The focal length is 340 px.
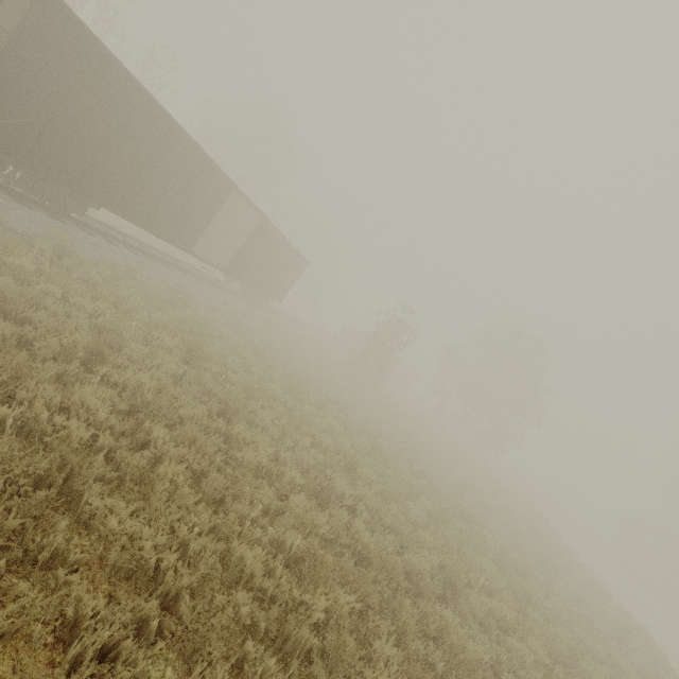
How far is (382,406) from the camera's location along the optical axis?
22703mm

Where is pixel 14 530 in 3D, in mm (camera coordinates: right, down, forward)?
(-3143, 1851, 3281)

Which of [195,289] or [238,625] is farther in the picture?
[195,289]

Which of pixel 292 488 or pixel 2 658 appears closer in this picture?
pixel 2 658

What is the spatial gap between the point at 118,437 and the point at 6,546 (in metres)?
2.19

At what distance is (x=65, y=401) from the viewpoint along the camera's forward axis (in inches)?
189

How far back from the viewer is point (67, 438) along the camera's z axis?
4.54m

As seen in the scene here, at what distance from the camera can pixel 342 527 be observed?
5973 mm

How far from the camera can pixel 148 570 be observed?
354cm

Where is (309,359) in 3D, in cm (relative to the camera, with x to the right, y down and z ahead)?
(-188, 122, 2108)

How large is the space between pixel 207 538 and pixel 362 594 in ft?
8.48

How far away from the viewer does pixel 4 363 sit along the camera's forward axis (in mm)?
4168

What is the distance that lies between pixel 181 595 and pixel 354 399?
48.4 ft

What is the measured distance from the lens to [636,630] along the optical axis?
43.5ft

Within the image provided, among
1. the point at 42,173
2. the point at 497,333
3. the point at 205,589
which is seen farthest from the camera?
the point at 497,333

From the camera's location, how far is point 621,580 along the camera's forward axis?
97.9ft

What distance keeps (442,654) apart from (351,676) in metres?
2.42

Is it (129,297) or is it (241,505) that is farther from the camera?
(129,297)

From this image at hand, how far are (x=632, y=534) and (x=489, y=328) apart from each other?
30.8 m

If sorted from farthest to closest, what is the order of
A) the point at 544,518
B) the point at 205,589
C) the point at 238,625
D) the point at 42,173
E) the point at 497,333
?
1. the point at 497,333
2. the point at 544,518
3. the point at 42,173
4. the point at 205,589
5. the point at 238,625

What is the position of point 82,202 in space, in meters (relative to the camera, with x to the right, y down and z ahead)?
(-8.27, -4.42, 10.91)
